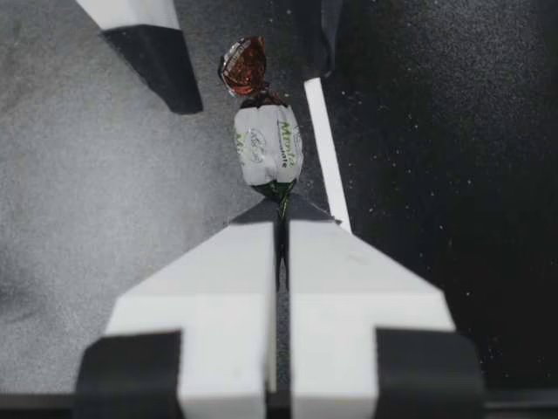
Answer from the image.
Query: How far is the point at x=78, y=30 away from the point at x=62, y=126?
Options: 0.06 m | 0.12 m
Result: 0.06 m
Query: So how far away from us is the point at x=499, y=301 in this picture?
Options: 0.29 m | 0.17 m | 0.10 m | 0.06 m
Result: 0.29 m
Query: depth check: the point at x=62, y=126 vs the point at x=441, y=171, which is farther
Options: the point at x=441, y=171 | the point at x=62, y=126
Result: the point at x=62, y=126
Query: distance the point at x=180, y=205 and the point at x=76, y=138
Options: 0.18 m | 0.08 m | 0.06 m | 0.12 m
Result: 0.08 m
